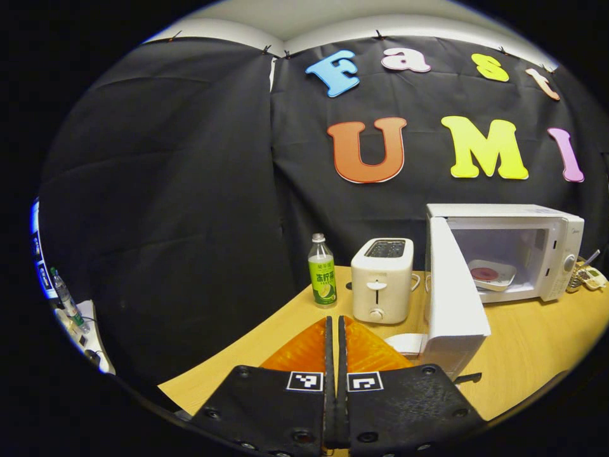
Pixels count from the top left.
Which is further into the scene, the spot at <358, 292> or the spot at <228, 251>?
Answer: The spot at <228, 251>
Could you check which is nearer to the camera, the spot at <200, 156> or the spot at <233, 322>?
Answer: The spot at <200, 156>
Taking 14 inches as the threshold, is the spot at <373, 85> beyond it from the camera? Reply YES or NO.
Answer: YES
Quick check: how far is the spot at <200, 156> from the spot at <373, 85> in inches?
Answer: 28.4 inches
Is the spot at <246, 304> less than 10 inches away from where the picture was taken? Reply YES or NO.
Answer: NO
what depth is the spot at <288, 241> at
Report lengths in inches.
Answer: 33.0 inches
Find the real distance, not the image one, between the spot at <246, 304> and the spot at <288, 241>. Report lengths in inches.
Answer: 13.7 inches
How much is the distance from the spot at <233, 322> to the spot at <228, 251> in inches?
Answer: 12.9 inches
